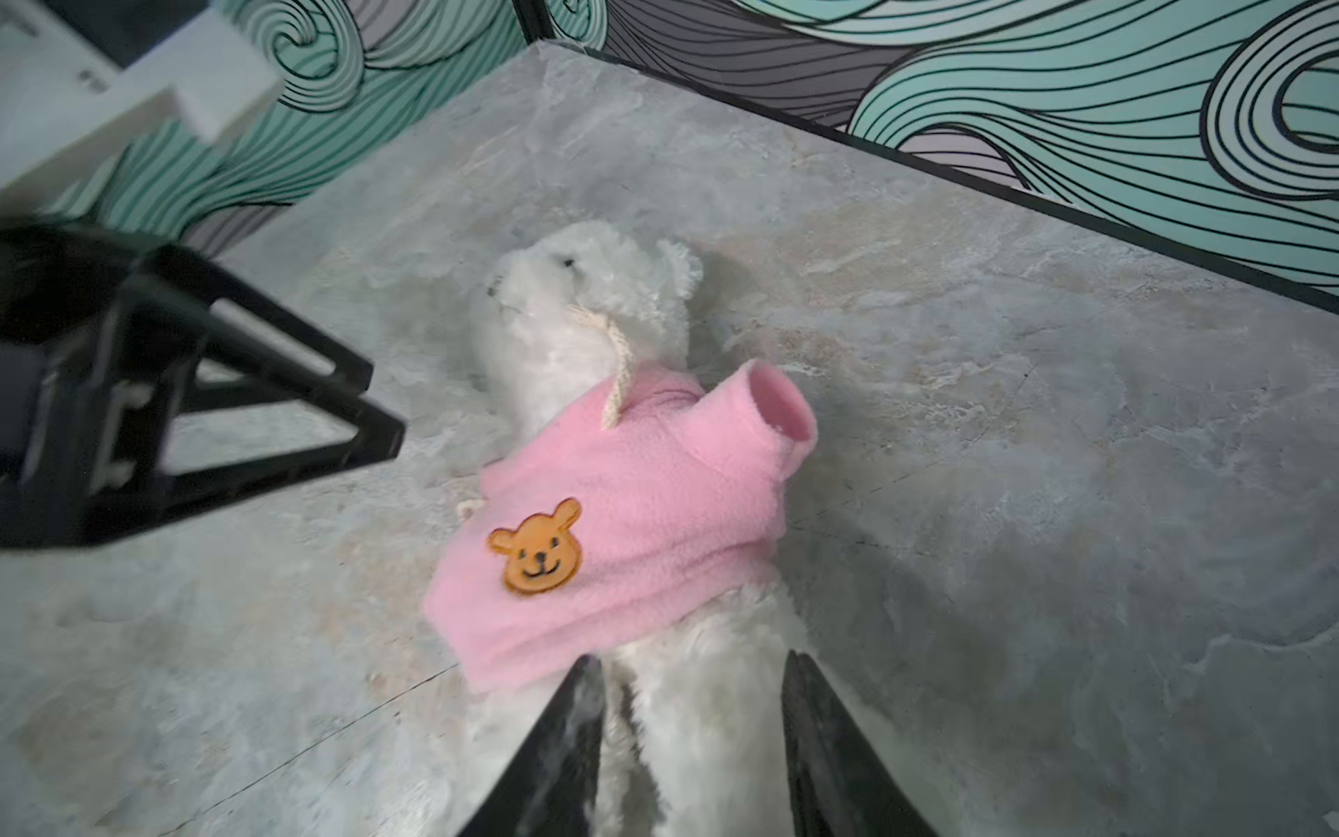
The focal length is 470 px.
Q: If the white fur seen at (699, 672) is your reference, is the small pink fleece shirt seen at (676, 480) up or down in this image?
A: Up
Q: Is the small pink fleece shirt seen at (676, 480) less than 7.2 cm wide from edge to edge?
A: No
